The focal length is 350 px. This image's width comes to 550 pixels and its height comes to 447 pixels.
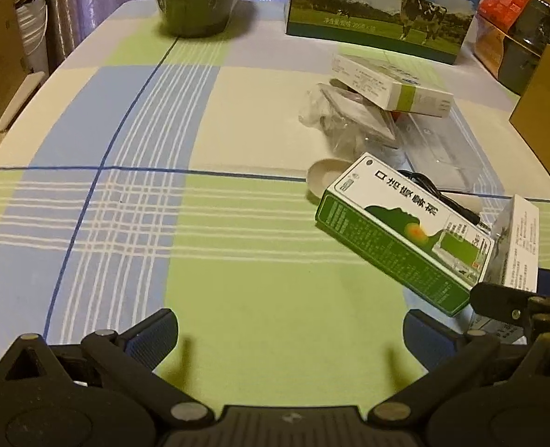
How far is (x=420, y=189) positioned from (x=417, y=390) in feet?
0.597

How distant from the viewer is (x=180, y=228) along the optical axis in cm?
22.1

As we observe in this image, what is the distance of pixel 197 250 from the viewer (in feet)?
0.695

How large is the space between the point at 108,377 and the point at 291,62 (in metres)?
0.385

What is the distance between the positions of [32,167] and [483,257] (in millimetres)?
349

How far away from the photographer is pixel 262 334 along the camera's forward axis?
18.2 cm

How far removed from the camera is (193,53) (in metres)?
0.371

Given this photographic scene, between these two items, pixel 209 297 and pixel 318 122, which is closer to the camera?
pixel 209 297

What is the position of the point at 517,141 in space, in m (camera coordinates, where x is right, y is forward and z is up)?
(0.304, 0.351, 0.106)

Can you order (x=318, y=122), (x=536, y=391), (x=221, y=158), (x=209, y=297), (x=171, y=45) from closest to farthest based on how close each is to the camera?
1. (x=536, y=391)
2. (x=209, y=297)
3. (x=221, y=158)
4. (x=318, y=122)
5. (x=171, y=45)

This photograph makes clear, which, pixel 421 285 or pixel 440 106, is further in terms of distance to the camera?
pixel 440 106

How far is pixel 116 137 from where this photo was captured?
0.268 m

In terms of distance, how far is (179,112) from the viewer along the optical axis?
0.973ft

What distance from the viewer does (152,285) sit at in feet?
0.633

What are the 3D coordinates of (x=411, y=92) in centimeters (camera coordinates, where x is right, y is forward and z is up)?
(11.0, 25.3, 10.7)

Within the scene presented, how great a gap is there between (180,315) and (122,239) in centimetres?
6.7

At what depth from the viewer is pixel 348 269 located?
8.46 inches

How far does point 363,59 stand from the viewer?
32.1 cm

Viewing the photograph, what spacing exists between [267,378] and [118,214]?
14.5cm

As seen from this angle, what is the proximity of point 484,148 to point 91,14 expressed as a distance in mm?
1488

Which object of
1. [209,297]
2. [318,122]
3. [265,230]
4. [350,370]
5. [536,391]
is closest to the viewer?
[536,391]

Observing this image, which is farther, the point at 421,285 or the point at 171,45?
the point at 171,45

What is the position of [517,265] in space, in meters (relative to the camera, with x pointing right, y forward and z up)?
(0.154, 0.182, -0.026)
